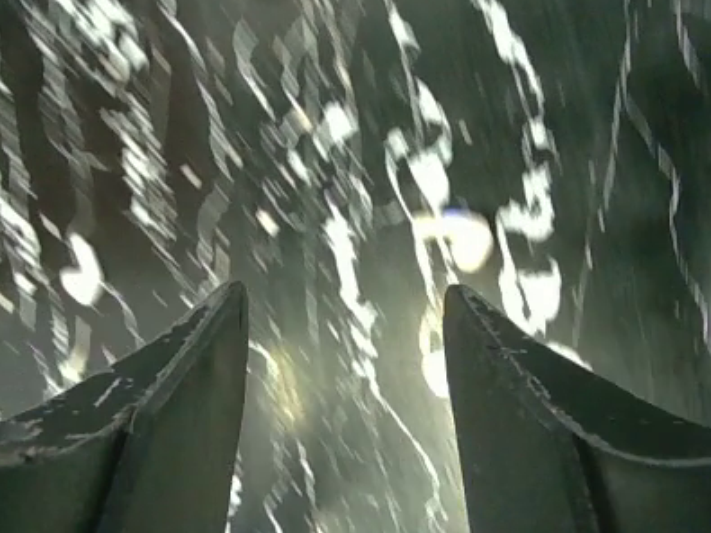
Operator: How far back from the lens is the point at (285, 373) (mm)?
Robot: 322 millimeters
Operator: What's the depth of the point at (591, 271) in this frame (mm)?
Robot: 258 millimeters
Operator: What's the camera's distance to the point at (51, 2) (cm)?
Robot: 37.6 centimeters
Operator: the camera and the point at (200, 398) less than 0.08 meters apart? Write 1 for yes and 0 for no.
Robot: 0
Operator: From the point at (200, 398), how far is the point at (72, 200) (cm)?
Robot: 30.4 centimeters
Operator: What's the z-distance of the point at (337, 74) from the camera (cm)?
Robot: 29.9 centimeters
